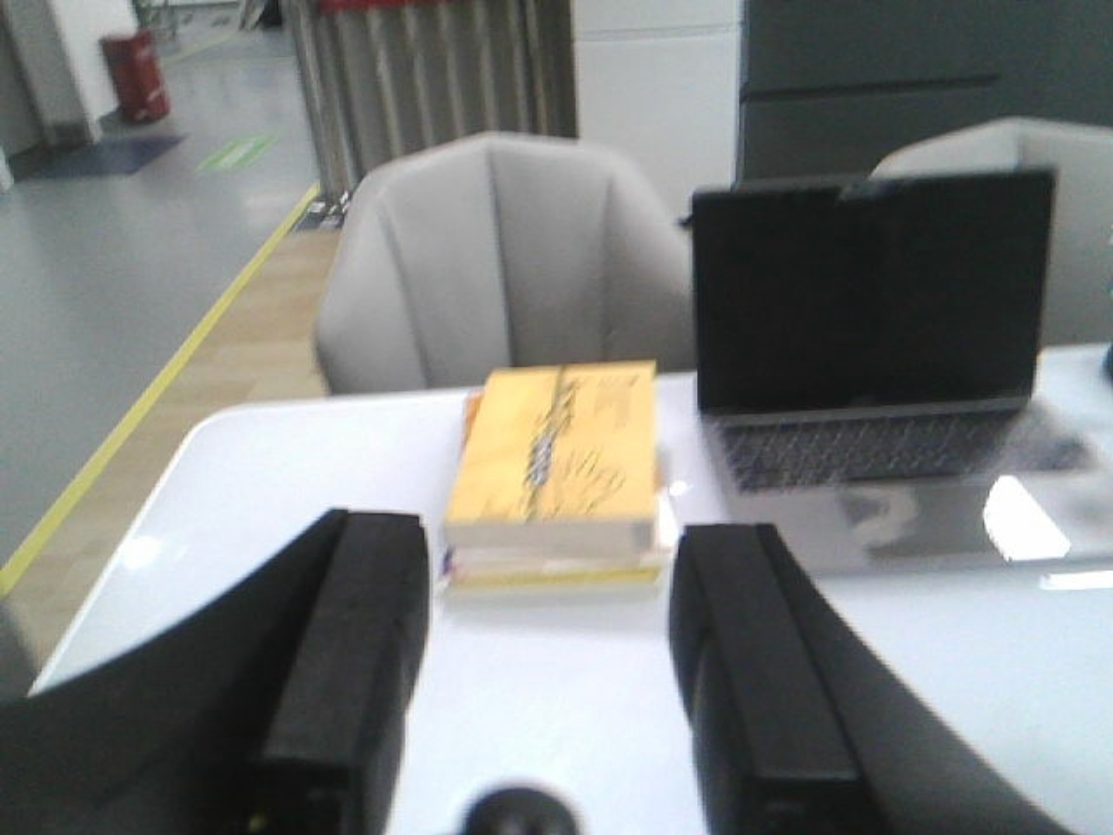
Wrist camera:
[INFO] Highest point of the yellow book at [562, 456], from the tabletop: 6.8cm
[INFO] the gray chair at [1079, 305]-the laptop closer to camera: the laptop
